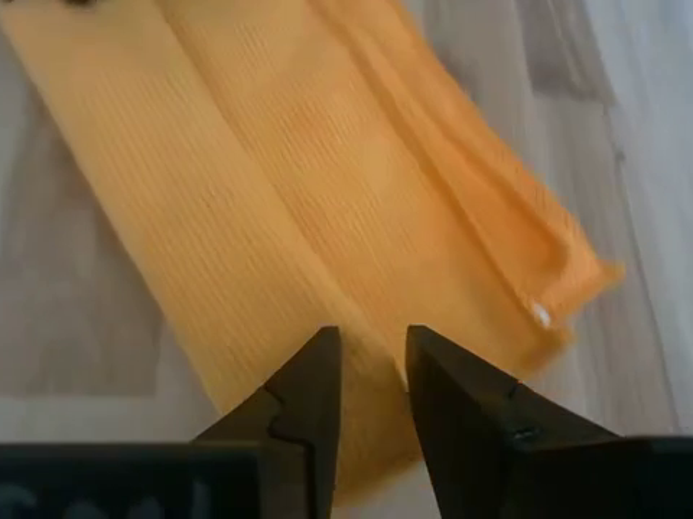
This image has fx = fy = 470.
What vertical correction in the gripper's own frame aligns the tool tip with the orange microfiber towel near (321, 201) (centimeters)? 2.1 up
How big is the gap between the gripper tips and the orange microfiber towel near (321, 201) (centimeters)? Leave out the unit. 5.6
